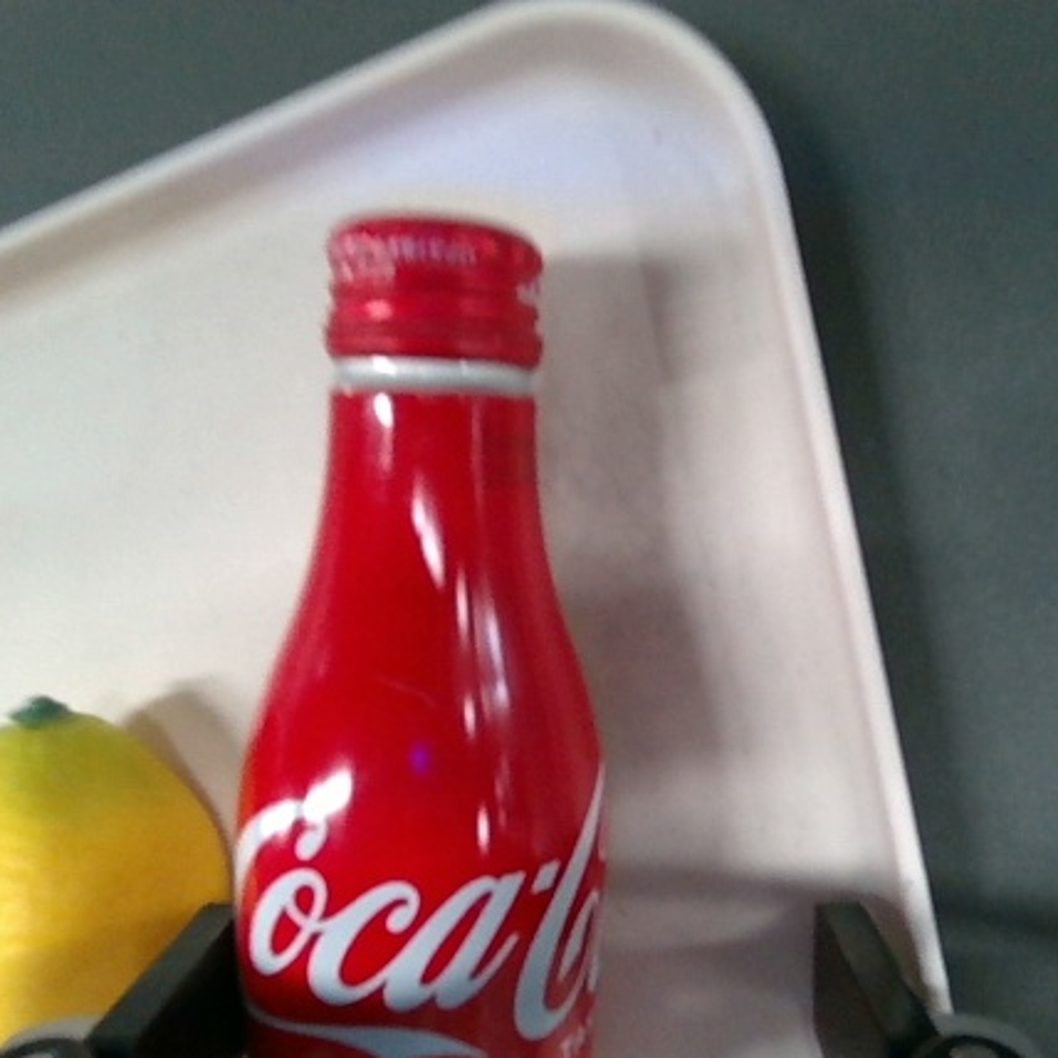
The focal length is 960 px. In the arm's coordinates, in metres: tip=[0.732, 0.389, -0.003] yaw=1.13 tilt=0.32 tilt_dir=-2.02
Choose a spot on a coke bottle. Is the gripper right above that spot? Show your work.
Coke bottle: pixel (431, 819)
Spot straight below the gripper: (525, 921)
Gap right in the picture ≈ 0.002 m
Gap up in the picture ≈ 0.030 m
Picture right, in the arm's axes = (cos(yaw), sin(yaw)) = (cos(1.13), sin(1.13)) = (0.427, 0.904)
Picture up, in the arm's axes = (-sin(yaw), cos(yaw)) = (-0.904, 0.427)
Move = gap right × picture right + gap up × picture up = 0.002 × (0.427, 0.904) + 0.030 × (-0.904, 0.427) = (-0.026, 0.015) m
Goal = tip + move = (0.732, 0.389) + (-0.026, 0.015) = (0.706, 0.404) m
Length of the move = √((-0.026)² + 0.015²) = 0.030 m
Lined up (within 0.02 m)? 0.030 ≥ 0.02, so no
